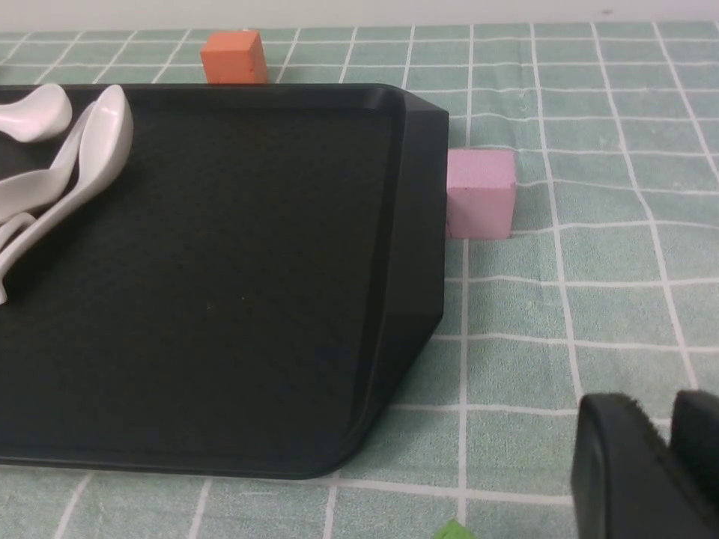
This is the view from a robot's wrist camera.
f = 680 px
Give a pixel on the tray, and its distance along the optical axis in cm. [243, 284], 35 cm
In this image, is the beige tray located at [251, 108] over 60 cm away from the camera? not in view
For this image, determine the depth of point [593, 42]. Report lengths in cm. Just the number. 52
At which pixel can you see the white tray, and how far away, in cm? not in frame
